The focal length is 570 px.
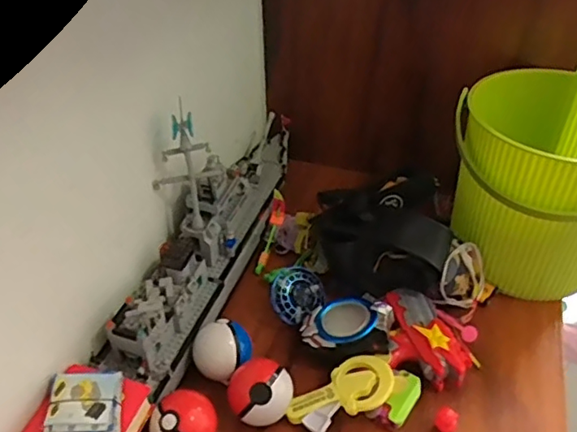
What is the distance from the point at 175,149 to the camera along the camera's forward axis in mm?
716

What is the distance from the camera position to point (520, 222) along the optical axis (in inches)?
29.18

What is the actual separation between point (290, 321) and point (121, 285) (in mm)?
228

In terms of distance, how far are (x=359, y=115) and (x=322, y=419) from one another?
56.4cm

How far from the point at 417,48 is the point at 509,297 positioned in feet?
1.421

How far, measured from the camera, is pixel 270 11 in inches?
37.64

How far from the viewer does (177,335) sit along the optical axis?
28.13 inches

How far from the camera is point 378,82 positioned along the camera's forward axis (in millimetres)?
985

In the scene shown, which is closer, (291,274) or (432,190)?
(291,274)

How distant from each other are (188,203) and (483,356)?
0.437 metres

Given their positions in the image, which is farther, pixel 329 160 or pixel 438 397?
pixel 329 160

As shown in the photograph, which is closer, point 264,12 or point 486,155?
point 486,155

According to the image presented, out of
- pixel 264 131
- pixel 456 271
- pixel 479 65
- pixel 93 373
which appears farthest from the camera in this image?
pixel 264 131

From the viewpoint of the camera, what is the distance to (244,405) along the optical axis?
63.9cm

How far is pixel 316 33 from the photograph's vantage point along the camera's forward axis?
38.04 inches

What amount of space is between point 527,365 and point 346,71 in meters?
0.554

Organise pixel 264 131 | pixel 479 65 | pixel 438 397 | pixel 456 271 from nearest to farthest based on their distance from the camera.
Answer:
pixel 438 397 → pixel 456 271 → pixel 479 65 → pixel 264 131

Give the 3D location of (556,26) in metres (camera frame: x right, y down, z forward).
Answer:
(0.402, -0.285, 0.854)

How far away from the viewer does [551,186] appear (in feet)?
2.275

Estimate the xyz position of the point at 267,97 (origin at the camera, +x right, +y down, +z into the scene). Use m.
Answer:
(-0.038, -0.217, 1.044)

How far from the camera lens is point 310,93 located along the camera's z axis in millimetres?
1023

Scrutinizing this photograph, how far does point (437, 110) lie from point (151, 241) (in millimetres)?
539

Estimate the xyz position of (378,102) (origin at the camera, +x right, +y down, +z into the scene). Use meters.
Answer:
(0.159, -0.200, 1.007)
